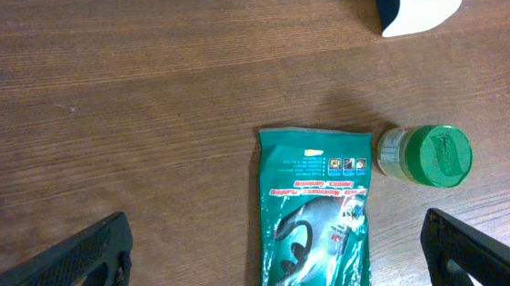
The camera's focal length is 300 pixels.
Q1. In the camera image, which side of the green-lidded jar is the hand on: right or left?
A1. left

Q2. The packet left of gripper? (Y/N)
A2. N

